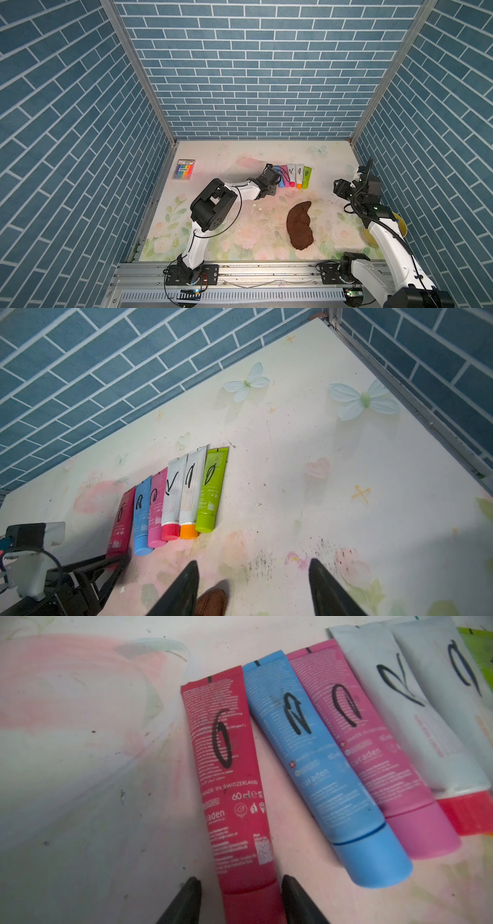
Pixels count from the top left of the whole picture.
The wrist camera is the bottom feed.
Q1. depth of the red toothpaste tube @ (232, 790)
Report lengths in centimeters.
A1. 8.9 cm.

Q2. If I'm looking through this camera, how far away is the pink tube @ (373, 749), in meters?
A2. 0.098 m.

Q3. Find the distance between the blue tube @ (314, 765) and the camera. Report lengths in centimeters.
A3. 9.6 cm.

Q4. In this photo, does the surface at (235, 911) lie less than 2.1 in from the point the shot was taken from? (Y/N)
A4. N.

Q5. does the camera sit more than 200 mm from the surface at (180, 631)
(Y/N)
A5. N.

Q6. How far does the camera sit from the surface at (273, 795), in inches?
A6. 4.3 in.

